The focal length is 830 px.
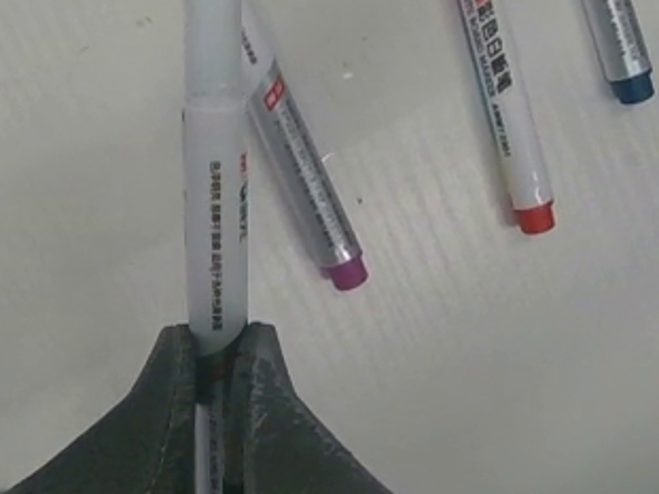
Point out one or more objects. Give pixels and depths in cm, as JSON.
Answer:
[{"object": "purple-ended pen", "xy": [304, 187], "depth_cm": 19.5}]

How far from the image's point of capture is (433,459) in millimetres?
226

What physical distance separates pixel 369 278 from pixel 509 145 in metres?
0.048

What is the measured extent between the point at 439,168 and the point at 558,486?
10.0cm

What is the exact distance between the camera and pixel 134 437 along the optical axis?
0.092 metres

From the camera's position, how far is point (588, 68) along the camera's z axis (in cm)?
21.5

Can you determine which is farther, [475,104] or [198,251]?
[475,104]

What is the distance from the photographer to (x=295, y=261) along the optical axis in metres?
0.201

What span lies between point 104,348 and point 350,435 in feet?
0.222

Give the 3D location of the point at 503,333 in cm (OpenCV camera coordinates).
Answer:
(4.6, 2.3, 22.4)

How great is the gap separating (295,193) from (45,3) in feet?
0.231

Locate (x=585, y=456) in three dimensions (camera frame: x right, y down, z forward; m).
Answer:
(0.072, 0.059, 0.242)

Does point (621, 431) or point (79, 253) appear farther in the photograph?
point (621, 431)

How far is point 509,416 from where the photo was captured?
0.230 metres

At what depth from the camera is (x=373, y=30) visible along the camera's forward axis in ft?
0.641

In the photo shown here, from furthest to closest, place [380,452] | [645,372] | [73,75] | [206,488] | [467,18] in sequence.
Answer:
[645,372] → [380,452] → [467,18] → [73,75] → [206,488]

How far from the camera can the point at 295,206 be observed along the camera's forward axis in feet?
0.643

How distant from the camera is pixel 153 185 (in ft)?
0.611
